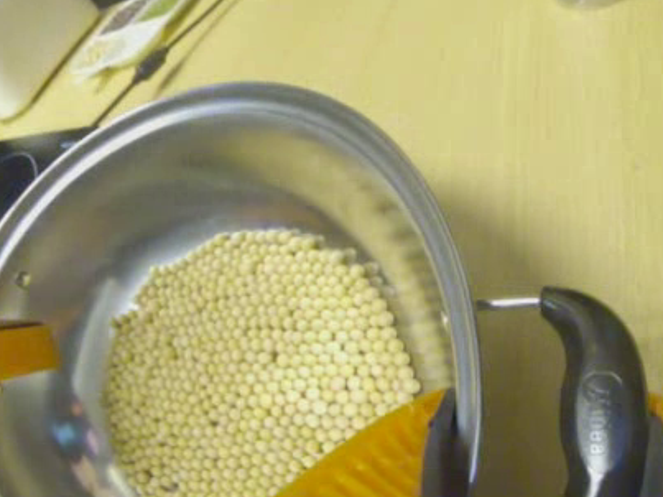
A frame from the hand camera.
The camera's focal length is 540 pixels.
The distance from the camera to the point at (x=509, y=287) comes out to 10.1 in.
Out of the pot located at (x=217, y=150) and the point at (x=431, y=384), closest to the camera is the point at (x=431, y=384).
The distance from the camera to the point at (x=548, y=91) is 11.9 in.
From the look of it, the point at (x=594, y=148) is 10.6 in from the camera.
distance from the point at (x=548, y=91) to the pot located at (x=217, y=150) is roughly 8.3 in
